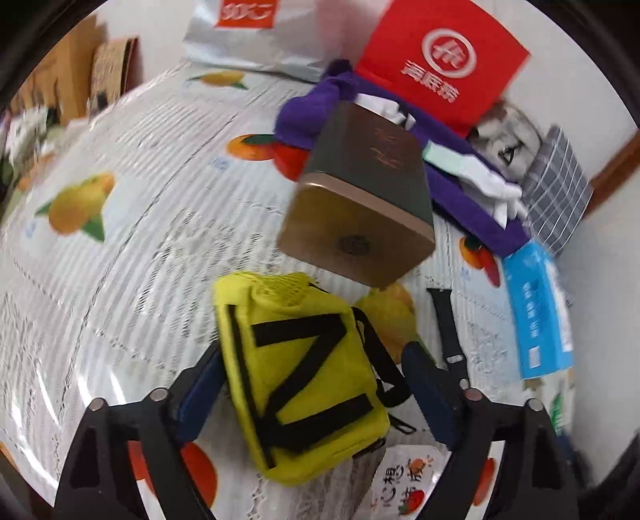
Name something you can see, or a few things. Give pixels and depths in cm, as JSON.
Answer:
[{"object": "small sachet", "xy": [404, 480], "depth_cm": 10.8}, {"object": "black watch strap", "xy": [448, 328], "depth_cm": 17.6}, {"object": "fruit-print tablecloth", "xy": [132, 224], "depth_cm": 12.5}]

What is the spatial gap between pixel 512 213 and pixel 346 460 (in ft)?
1.191

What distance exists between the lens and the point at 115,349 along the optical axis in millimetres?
94

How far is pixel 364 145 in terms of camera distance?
13.0cm

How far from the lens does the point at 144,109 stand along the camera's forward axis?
0.169 meters

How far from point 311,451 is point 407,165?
165 mm

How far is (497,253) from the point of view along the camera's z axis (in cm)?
24.4

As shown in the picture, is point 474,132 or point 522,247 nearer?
point 522,247

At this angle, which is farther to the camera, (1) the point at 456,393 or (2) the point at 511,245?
(2) the point at 511,245

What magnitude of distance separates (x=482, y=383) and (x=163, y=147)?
343mm

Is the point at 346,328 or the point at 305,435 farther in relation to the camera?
the point at 346,328

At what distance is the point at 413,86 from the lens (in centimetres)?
28.0

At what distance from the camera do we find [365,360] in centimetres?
11.4

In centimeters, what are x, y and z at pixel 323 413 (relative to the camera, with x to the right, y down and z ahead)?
(0.3, 5.9, 9.6)

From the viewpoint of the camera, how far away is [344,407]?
99 mm

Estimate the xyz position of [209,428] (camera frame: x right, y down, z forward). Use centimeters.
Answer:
(-5.3, 7.5, 9.8)

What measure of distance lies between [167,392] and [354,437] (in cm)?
7.9

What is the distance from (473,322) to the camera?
19.1 centimetres
